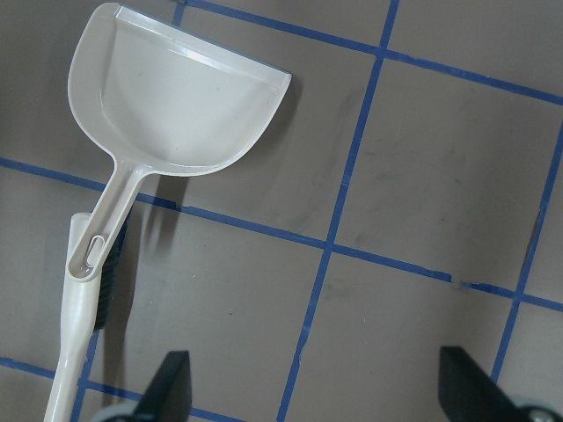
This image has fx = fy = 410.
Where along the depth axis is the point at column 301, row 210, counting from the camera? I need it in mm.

487

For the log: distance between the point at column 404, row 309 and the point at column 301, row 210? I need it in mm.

173

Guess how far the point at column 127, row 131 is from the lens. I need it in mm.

483

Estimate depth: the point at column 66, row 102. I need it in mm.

483

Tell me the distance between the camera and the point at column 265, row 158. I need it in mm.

485

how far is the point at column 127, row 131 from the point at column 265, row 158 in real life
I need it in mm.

167

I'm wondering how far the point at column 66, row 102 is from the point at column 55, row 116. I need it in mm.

21

